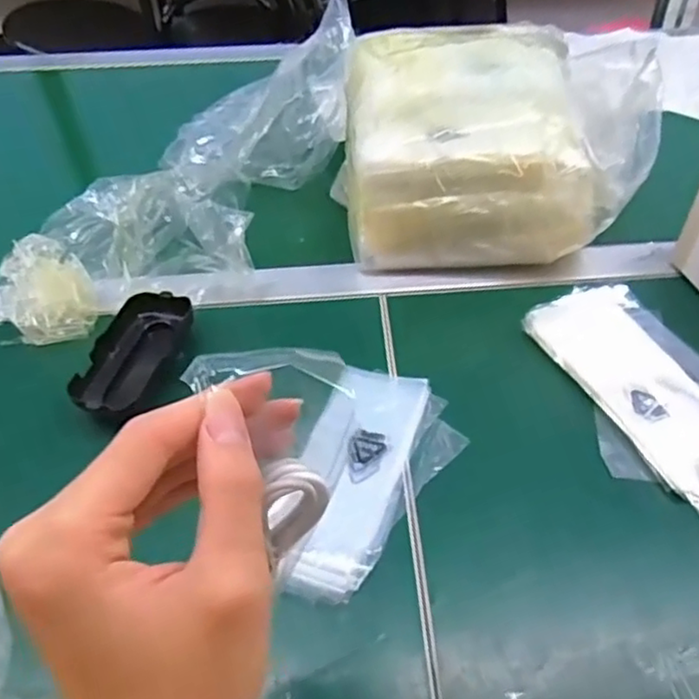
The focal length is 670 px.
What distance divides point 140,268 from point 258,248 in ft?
0.38

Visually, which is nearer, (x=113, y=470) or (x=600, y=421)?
(x=113, y=470)

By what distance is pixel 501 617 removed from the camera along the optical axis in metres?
0.36

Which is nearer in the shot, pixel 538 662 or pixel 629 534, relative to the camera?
pixel 538 662

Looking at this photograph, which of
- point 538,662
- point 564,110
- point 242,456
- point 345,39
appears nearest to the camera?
point 242,456

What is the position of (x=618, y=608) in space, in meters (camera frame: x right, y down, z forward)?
(0.152, 0.147, 0.363)

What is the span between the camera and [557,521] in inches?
16.44

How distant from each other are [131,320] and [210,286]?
0.07m

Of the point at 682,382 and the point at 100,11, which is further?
the point at 100,11

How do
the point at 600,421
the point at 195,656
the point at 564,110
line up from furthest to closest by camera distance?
the point at 564,110
the point at 600,421
the point at 195,656

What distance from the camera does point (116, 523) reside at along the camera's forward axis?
0.19 metres

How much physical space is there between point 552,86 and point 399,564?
1.209ft

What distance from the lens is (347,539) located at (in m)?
0.39

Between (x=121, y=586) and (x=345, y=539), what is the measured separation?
22.5 centimetres

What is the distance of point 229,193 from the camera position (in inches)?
22.04

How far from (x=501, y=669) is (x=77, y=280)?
40.4cm

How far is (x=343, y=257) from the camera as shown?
1.904 feet

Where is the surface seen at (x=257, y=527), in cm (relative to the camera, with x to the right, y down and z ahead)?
(-2.7, 5.2, 19.4)

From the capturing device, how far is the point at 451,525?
1.401 feet

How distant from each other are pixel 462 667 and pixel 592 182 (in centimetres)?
34.8

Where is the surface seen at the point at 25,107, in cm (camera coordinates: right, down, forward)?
(-46.6, -34.7, 100.6)

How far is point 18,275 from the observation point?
0.50m

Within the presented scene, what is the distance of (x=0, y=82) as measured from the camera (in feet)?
3.21
